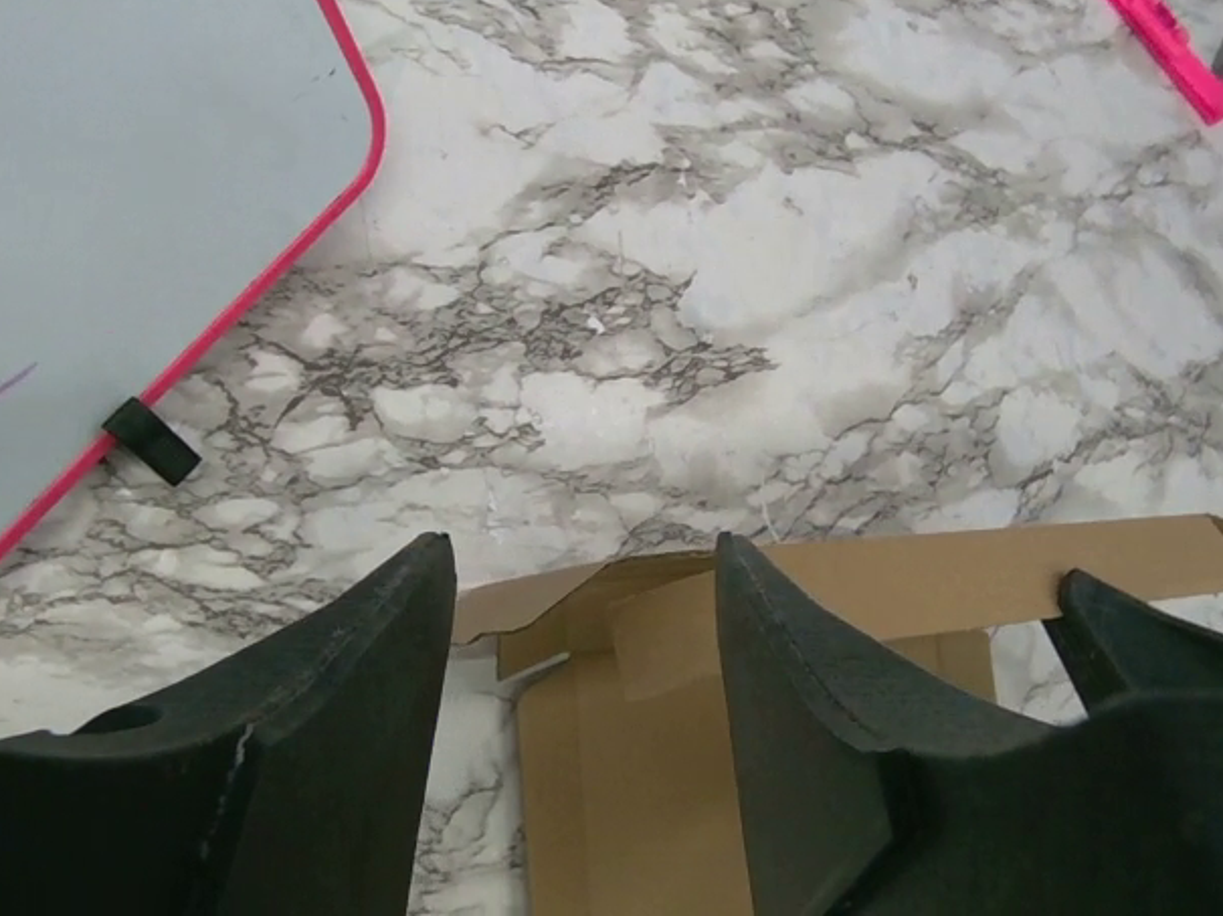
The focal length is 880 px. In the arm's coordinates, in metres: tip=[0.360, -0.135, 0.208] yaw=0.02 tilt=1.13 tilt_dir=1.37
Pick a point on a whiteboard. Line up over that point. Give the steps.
Whiteboard: at (71, 122)
Where the gripper would land: (378, 595)
Offset right in the image ≈ -0.100 m
Offset up in the image ≈ 0.115 m
Image right, in the arm's axes = (cos(yaw), sin(yaw)) = (cos(0.02), sin(0.02)) = (1.000, 0.020)
Image up, in the arm's axes = (-sin(yaw), cos(yaw)) = (-0.020, 1.000)
Move = offset right × image right + offset up × image up = -0.100 × (1.000, 0.020) + 0.115 × (-0.020, 1.000) = (-0.102, 0.113) m
Target = tip + move = (0.360, -0.135) + (-0.102, 0.113) = (0.258, -0.022) m
Length of the move = √((-0.102)² + 0.113²) = 0.152 m
Lined up to begin with (within 0.02 m)? 0.152 ≥ 0.02, so no
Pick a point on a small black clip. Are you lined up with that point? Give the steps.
Small black clip: at (136, 429)
Where the gripper would land: (378, 595)
Offset right in the image ≈ -0.081 m
Offset up in the image ≈ 0.047 m
Image right, in the arm's axes = (cos(yaw), sin(yaw)) = (cos(0.02), sin(0.02)) = (1.000, 0.020)
Image up, in the arm's axes = (-sin(yaw), cos(yaw)) = (-0.020, 1.000)
Move = offset right × image right + offset up × image up = -0.081 × (1.000, 0.020) + 0.047 × (-0.020, 1.000) = (-0.082, 0.045) m
Target = tip + move = (0.360, -0.135) + (-0.082, 0.045) = (0.278, -0.090) m
Length of the move = √((-0.082)² + 0.045²) = 0.094 m
Lined up (within 0.02 m)? 0.094 ≥ 0.02, so no
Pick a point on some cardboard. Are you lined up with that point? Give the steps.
Cardboard: at (631, 815)
Where the gripper would land: (378, 595)
Offset right in the image ≈ 0.103 m
Offset up in the image ≈ -0.085 m
Image right, in the arm's axes = (cos(yaw), sin(yaw)) = (cos(0.02), sin(0.02)) = (1.000, 0.020)
Image up, in the arm's axes = (-sin(yaw), cos(yaw)) = (-0.020, 1.000)
Move = offset right × image right + offset up × image up = 0.103 × (1.000, 0.020) + (-0.085) × (-0.020, 1.000) = (0.105, -0.083) m
Target = tip + move = (0.360, -0.135) + (0.105, -0.083) = (0.465, -0.218) m
Length of the move = √(0.105² + (-0.083)²) = 0.134 m
Lined up (within 0.02 m)? 0.134 ≥ 0.02, so no
